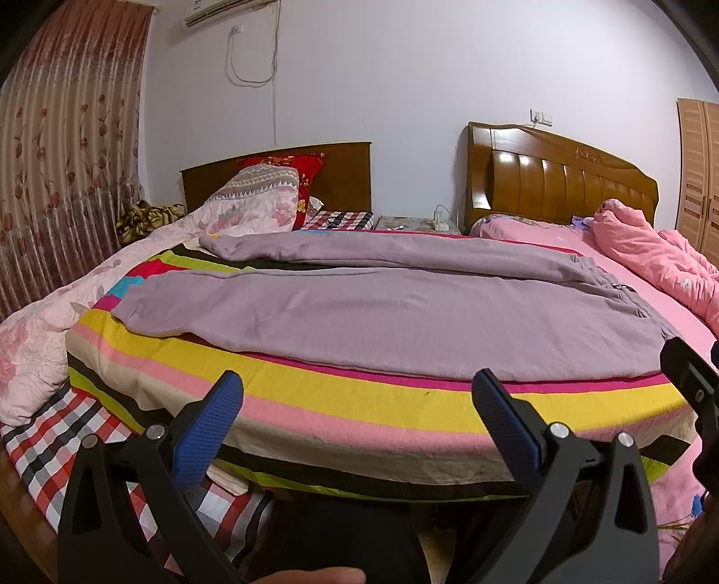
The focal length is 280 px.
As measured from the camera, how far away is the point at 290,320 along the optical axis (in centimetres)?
30.9

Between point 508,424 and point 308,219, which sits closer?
point 508,424

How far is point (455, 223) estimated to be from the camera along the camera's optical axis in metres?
1.67

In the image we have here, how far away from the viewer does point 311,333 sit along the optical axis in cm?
28.8

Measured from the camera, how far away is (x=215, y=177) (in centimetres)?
171.3

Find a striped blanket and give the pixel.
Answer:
[359,404]

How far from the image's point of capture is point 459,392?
21.6 centimetres

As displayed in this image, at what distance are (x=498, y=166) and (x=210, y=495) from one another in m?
1.80

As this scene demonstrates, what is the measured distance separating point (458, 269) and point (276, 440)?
14.05 inches

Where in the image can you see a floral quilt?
(40, 341)

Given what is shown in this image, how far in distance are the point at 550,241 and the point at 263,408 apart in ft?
4.19

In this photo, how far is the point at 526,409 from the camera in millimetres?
74

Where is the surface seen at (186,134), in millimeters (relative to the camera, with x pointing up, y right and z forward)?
(1271, -1331, 1587)

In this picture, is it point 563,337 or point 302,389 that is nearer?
point 302,389

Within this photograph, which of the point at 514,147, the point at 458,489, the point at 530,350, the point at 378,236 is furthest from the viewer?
the point at 514,147

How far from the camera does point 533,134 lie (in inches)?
49.66

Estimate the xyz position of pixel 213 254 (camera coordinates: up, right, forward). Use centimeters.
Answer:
(9.4, -31.6, 54.9)

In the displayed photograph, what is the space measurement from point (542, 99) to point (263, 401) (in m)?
2.12

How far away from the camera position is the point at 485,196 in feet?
4.83
